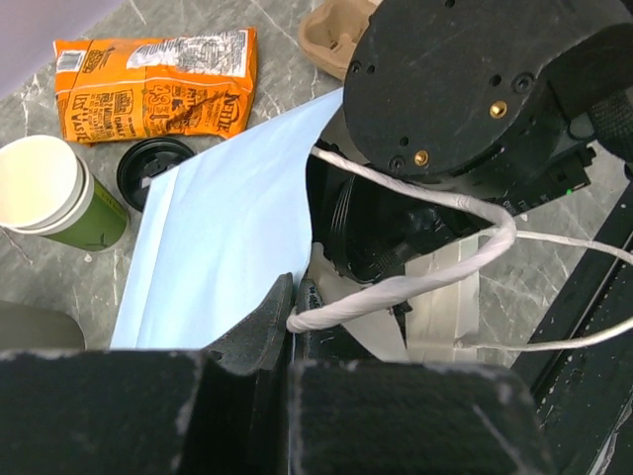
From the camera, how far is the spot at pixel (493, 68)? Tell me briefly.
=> 9.2 cm.
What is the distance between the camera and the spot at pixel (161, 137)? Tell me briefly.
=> I'd estimate 46.9 cm.
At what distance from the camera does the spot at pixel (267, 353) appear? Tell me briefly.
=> Somewhere near 7.7 cm.
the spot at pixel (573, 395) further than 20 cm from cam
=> yep
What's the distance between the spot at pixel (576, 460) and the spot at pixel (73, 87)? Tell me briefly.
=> My estimate is 68.6 cm.
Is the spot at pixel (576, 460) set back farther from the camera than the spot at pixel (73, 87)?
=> nope
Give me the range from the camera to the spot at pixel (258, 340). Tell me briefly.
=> Close to 8.6 cm.
